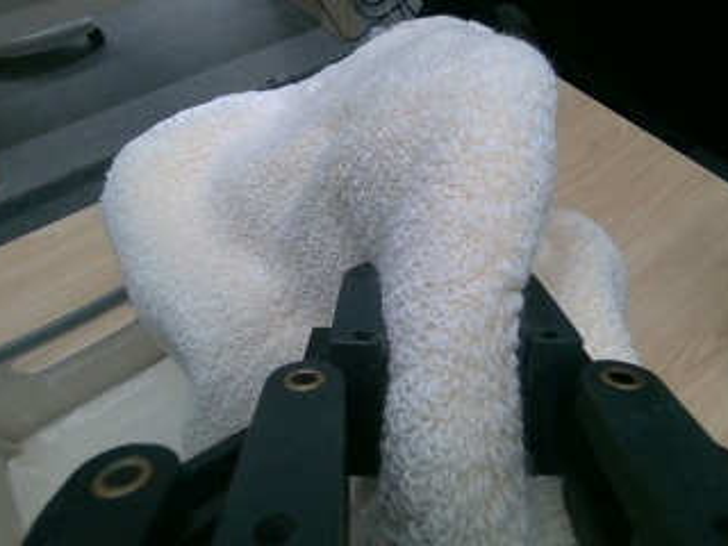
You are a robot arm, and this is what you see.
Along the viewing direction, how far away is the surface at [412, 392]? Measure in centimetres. Close to 8.0 cm.
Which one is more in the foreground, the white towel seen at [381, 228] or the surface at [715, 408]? Pretty sure it's the white towel seen at [381, 228].
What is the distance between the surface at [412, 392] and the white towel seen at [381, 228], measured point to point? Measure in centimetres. Just about 3.7 cm.
